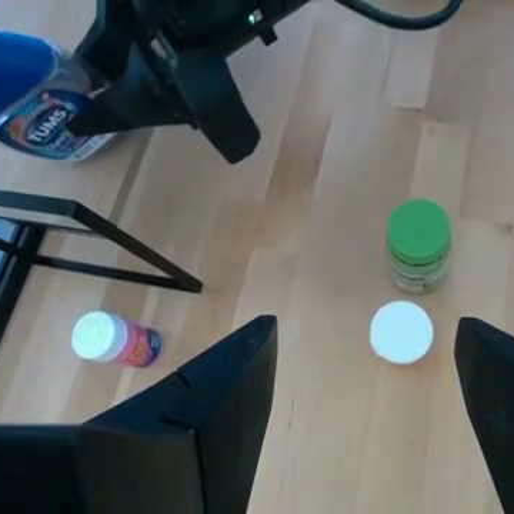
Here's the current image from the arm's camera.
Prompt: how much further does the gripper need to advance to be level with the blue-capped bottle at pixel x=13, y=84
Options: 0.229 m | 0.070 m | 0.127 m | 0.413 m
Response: 0.229 m

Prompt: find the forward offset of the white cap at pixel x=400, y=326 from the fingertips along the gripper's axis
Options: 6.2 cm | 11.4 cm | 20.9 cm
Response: 20.9 cm

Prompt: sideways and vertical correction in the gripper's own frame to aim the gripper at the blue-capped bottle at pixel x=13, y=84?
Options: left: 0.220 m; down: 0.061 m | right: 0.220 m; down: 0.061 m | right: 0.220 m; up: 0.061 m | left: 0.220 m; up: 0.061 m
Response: left: 0.220 m; up: 0.061 m

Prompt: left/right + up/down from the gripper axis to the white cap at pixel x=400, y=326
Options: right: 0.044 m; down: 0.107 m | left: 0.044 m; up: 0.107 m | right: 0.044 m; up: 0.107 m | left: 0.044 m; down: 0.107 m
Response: right: 0.044 m; down: 0.107 m

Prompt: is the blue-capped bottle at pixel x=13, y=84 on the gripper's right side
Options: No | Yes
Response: No

